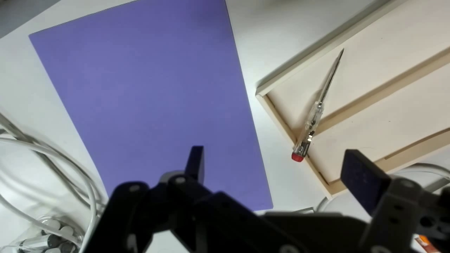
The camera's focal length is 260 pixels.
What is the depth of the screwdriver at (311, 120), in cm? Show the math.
Real span ~ 13.0 cm
Opposite edges: (296, 160), (336, 57)
Span in the image = sqrt((336 - 296)**2 + (160 - 57)**2) = 110 px
Depth = focal length * real span / span in the image = 260 * 13.0 / 110 = 30.7 cm
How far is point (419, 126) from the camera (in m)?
0.322
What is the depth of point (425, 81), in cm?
29.9
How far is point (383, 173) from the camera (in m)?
0.127
